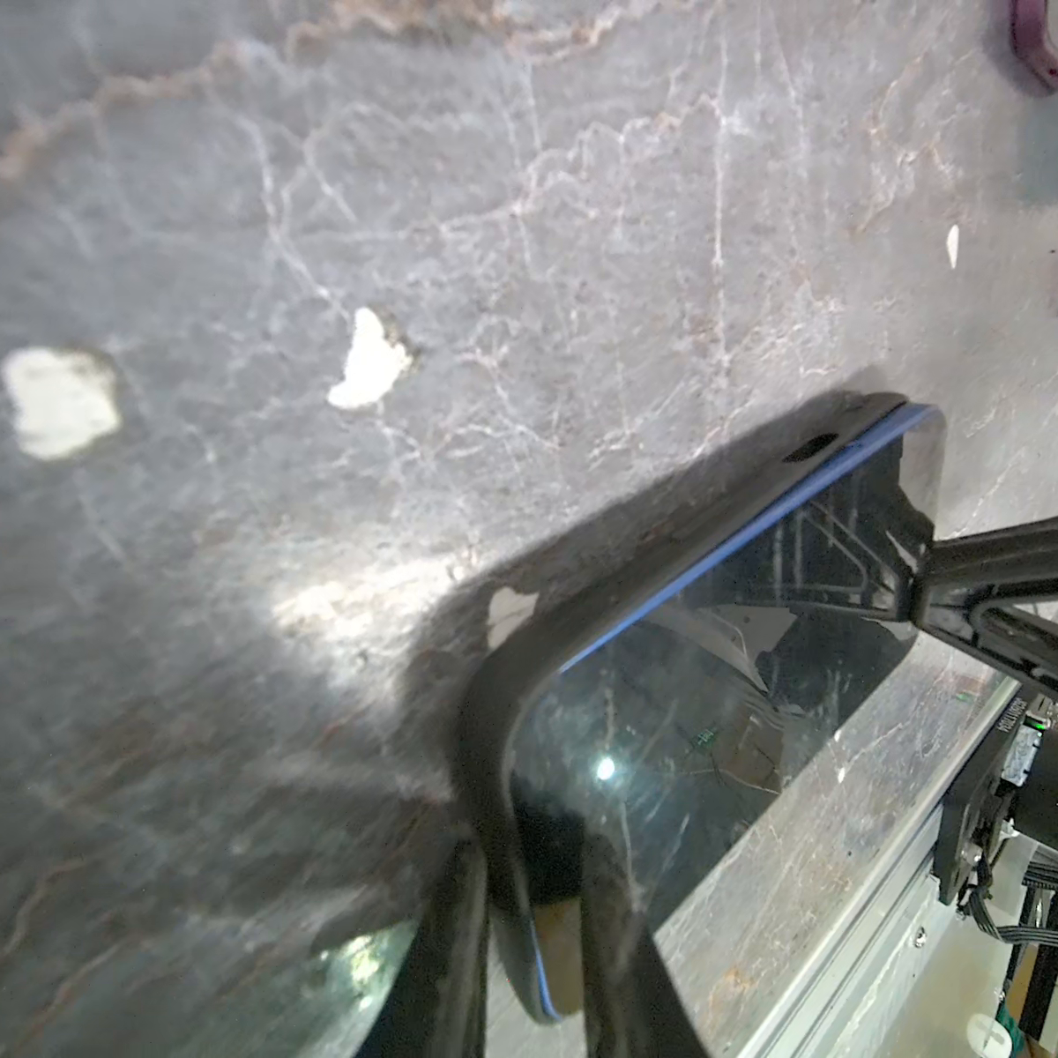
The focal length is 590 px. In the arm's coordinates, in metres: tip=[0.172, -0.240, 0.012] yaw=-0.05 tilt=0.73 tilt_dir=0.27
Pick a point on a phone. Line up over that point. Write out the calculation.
Phone: pixel (651, 707)
Spot straight below the gripper: (523, 863)
Offset right in the picture ≈ 0.022 m
Offset up in the picture ≈ 0.021 m
Picture right, in the arm's axes = (cos(yaw), sin(yaw)) = (cos(-0.05), sin(-0.05)) = (0.999, -0.050)
Picture up, in the arm's axes = (-sin(yaw), cos(yaw)) = (0.050, 0.999)
Move = offset right * picture right + offset up * picture up = 0.022 * (0.999, -0.050) + 0.021 * (0.050, 0.999) = (0.023, 0.020) m
New position = tip + move = (0.172, -0.240) + (0.023, 0.020) = (0.195, -0.220) m
Distance to move = sqrt(0.023^2 + 0.020^2) = 0.030 m
Lined up before the move (within 0.02 m)? 0.030 >= 0.02, so no
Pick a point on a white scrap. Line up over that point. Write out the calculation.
White scrap: pixel (376, 361)
Spot straight below the gripper: (523, 863)
Offset right in the picture ≈ -0.017 m
Offset up in the picture ≈ 0.072 m
Picture right, in the arm's axes = (cos(yaw), sin(yaw)) = (cos(-0.05), sin(-0.05)) = (0.999, -0.050)
Picture up, in the arm's axes = (-sin(yaw), cos(yaw)) = (0.050, 0.999)
Move = offset right * picture right + offset up * picture up = -0.017 * (0.999, -0.050) + 0.072 * (0.050, 0.999) = (-0.013, 0.073) m
New position = tip + move = (0.172, -0.240) + (-0.013, 0.073) = (0.159, -0.167) m
Distance to move = sqrt((-0.013)^2 + 0.073^2) = 0.074 m
Lined up before the move (within 0.02 m)? 0.074 >= 0.02, so no
